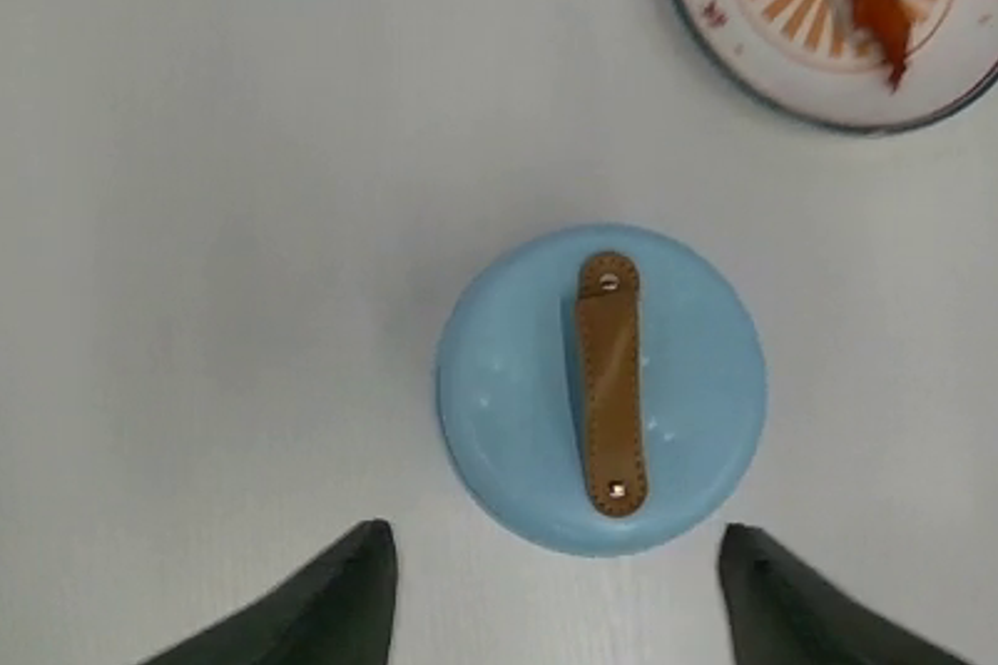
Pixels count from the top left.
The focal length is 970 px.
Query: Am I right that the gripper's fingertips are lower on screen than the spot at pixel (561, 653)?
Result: no
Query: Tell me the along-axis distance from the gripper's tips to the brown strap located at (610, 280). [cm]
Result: 14.6cm
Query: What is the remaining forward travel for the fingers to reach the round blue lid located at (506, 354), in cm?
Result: 12.6cm
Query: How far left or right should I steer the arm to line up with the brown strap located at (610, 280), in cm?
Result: 1.1cm right
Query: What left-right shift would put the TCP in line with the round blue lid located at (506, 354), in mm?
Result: 21mm left
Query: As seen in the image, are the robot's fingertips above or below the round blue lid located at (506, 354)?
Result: below
